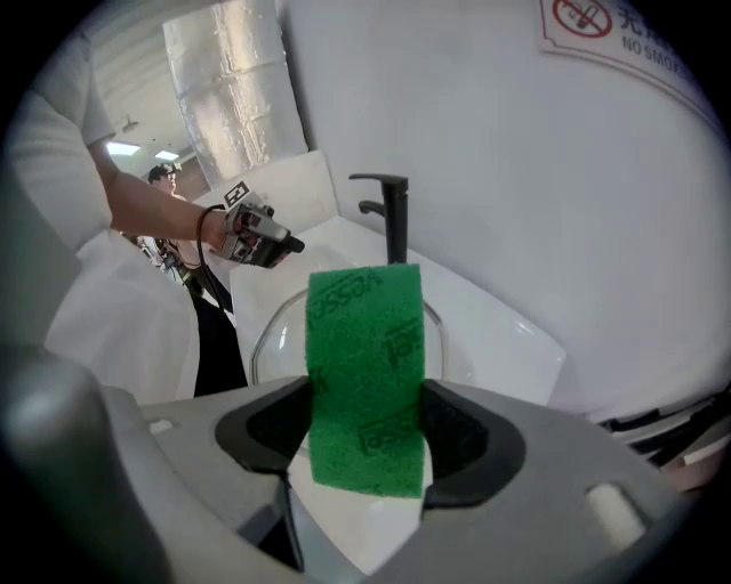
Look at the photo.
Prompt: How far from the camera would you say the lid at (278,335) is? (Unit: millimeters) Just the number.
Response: 288

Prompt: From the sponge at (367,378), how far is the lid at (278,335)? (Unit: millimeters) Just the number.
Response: 249

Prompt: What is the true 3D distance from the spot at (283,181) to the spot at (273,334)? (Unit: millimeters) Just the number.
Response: 474

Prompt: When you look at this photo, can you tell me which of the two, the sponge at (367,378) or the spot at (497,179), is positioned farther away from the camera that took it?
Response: spot at (497,179)

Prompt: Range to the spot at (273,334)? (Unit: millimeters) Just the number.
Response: 291

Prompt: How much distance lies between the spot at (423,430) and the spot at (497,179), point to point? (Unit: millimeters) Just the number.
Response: 307

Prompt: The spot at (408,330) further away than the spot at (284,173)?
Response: no

